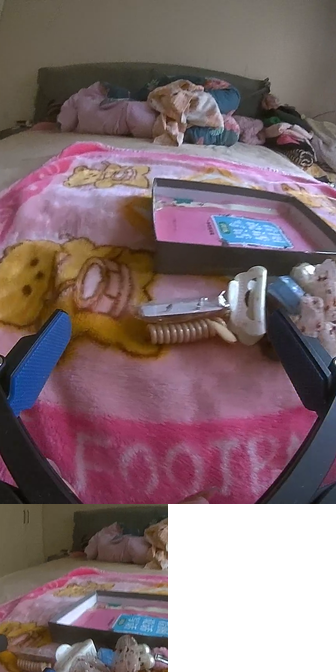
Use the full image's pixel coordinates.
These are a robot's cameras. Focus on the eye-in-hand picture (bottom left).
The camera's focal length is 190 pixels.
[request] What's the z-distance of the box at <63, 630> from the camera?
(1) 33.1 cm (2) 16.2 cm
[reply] 1
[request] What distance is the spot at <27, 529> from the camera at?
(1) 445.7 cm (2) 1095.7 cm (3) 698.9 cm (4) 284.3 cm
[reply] 4
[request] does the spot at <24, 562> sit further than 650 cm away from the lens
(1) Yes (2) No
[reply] 2
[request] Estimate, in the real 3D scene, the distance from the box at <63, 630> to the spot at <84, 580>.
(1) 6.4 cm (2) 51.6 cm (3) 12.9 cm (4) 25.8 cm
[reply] 2
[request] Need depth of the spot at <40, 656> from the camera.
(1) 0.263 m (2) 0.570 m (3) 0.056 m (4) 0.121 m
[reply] 1
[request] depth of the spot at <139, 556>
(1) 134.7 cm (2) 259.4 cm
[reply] 1
